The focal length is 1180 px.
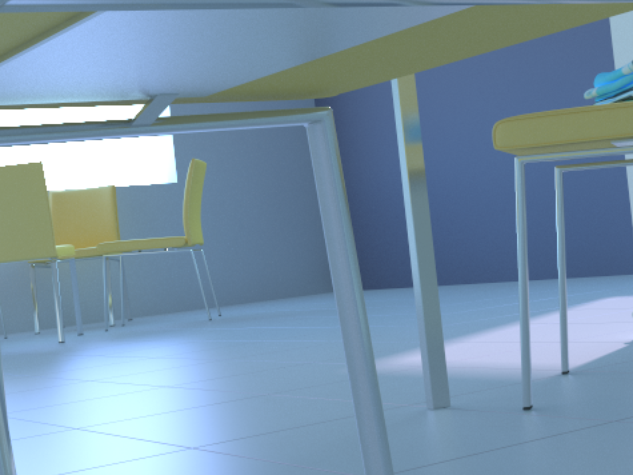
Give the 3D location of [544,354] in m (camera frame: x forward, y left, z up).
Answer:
(2.23, -0.43, -0.22)

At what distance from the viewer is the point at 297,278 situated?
6.93 meters

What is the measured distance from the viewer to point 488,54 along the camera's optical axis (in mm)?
5816

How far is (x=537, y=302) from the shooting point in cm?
389

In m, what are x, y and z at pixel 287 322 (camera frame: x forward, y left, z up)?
(4.28, 0.11, -0.31)

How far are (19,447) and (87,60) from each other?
49.3 inches

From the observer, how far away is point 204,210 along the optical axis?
21.7ft

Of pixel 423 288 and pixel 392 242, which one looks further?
pixel 392 242

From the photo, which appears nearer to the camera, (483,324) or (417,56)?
(417,56)

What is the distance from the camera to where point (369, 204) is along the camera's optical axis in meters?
6.71

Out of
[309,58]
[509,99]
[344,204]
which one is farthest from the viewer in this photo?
[509,99]

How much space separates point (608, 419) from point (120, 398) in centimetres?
109

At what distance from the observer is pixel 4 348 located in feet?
14.8

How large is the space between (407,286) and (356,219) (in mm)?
568

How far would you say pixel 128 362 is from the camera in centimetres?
313

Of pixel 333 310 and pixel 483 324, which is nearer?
pixel 483 324

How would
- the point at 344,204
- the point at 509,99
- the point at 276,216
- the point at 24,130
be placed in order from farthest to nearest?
the point at 276,216, the point at 509,99, the point at 344,204, the point at 24,130

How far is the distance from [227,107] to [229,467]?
551cm

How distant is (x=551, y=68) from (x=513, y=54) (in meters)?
0.26

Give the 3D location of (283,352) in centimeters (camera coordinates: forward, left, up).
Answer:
(290, 8, -28)

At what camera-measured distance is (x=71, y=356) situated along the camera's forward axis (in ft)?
11.8

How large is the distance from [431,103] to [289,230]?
1235 millimetres

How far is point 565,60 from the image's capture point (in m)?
5.40
